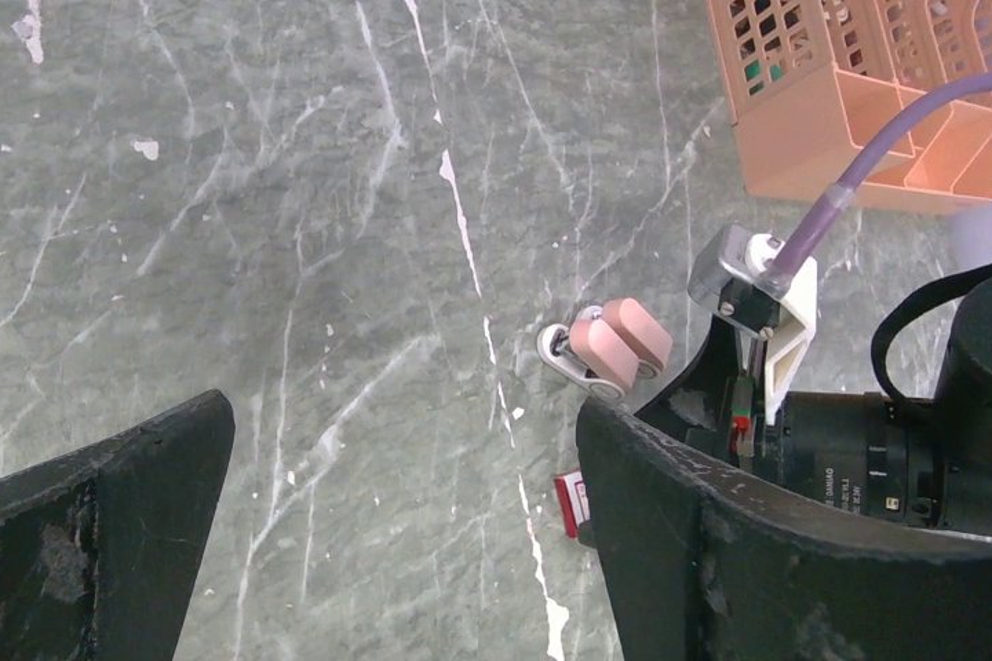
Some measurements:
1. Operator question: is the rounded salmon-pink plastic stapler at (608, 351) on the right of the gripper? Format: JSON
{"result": true}
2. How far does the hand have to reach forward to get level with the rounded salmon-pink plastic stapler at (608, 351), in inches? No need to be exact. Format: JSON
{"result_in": 5}
